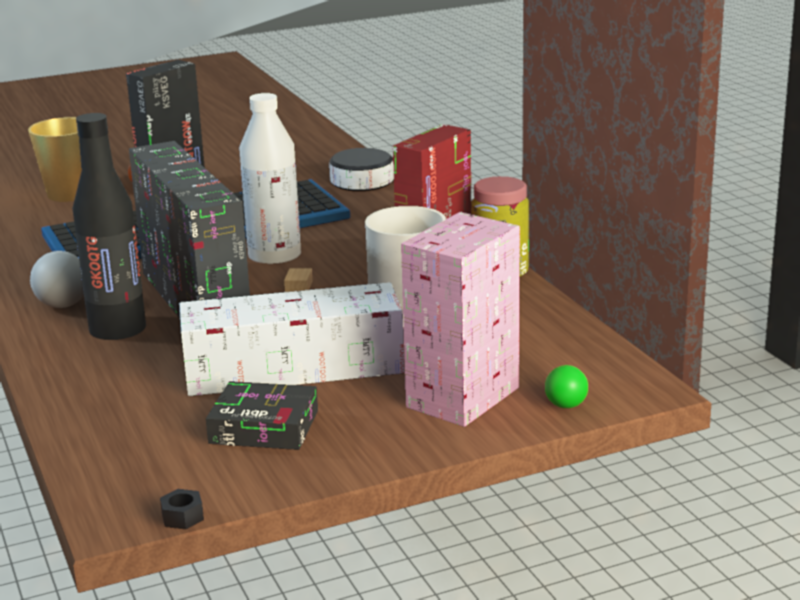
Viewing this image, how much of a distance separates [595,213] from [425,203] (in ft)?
5.425

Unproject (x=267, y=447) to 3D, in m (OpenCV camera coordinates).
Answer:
(-0.118, 0.131, 1.244)

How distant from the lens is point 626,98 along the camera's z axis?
2896 mm

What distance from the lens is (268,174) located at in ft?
5.206

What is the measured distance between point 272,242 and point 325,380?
0.311 m

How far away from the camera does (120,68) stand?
2.458 meters

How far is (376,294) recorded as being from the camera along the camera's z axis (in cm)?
137.4

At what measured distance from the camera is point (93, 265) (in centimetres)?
142.3

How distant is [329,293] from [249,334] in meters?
0.100

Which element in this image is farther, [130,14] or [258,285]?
[130,14]

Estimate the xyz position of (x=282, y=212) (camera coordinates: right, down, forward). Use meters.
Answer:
(-0.135, -0.101, 1.610)

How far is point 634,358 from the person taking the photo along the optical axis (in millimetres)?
1382

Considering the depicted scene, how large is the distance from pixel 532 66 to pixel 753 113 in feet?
5.851

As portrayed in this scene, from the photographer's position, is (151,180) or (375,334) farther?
(151,180)

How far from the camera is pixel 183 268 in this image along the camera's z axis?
56.61 inches

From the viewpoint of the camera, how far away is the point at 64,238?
5.504 feet
